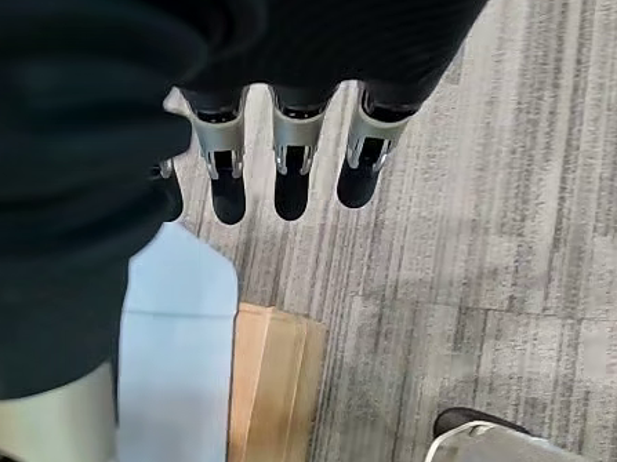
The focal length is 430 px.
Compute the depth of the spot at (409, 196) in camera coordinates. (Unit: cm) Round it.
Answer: 62 cm
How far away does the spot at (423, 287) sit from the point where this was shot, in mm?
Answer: 579 mm
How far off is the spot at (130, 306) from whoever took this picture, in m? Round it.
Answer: 0.31 m
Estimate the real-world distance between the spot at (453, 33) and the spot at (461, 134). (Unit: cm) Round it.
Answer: 57 cm
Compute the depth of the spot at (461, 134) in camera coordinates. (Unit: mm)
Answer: 621 mm
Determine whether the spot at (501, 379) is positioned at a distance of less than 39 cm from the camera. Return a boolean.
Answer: false
